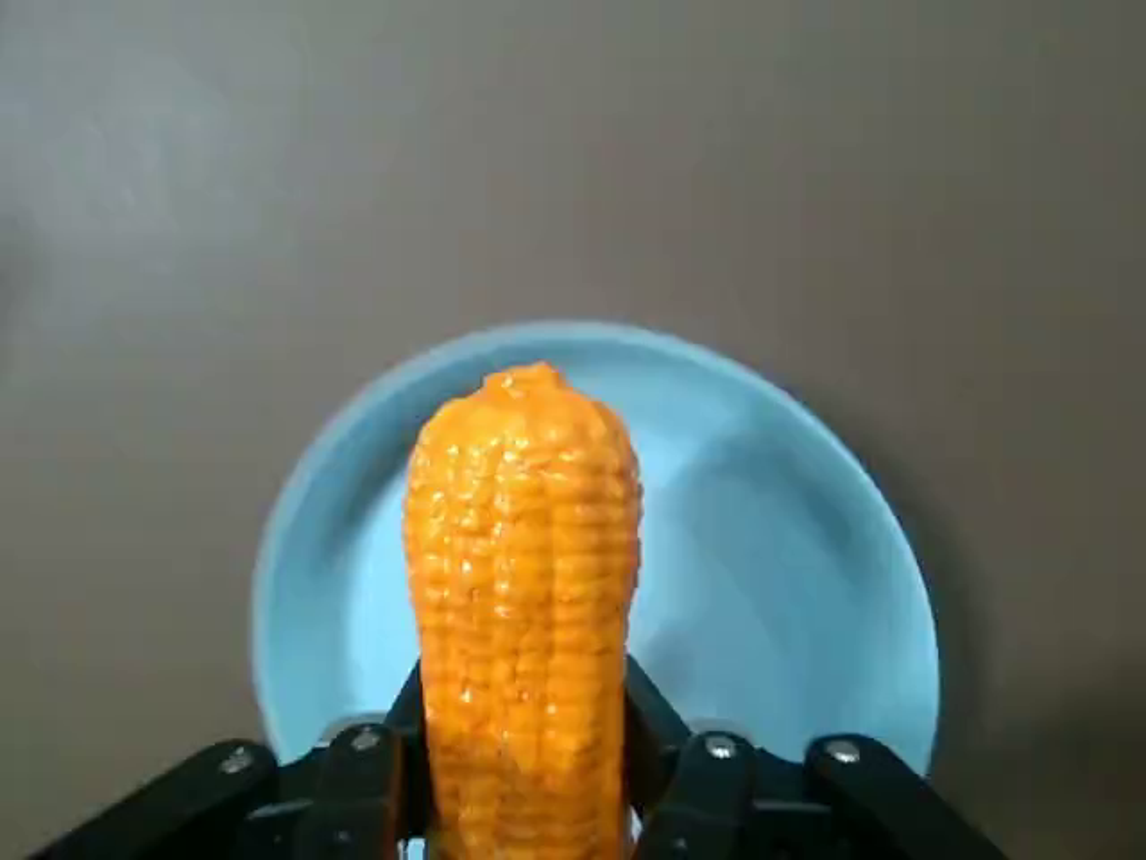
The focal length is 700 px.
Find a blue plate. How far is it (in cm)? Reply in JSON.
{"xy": [799, 590], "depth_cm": 18.9}
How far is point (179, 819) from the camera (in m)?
0.088
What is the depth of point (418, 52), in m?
0.191
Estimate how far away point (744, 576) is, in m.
0.191
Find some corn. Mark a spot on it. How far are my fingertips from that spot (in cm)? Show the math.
Where the fingertips would meet: pixel (537, 676), depth ≈ 15.6 cm
Corn: pixel (520, 576), depth ≈ 11.5 cm
Forward = object depth - fingertip depth = 11.5 - 15.6 = -4.1 cm
Right of the fingertips ≈ -0.1 cm
Down from the fingertips ≈ -3.1 cm
Straight-line distance = sqrt(forward^2 + right^2 + down^2) = sqrt((-4.1)^2 + (-0.1)^2 + (-3.1)^2) = 5.1 cm
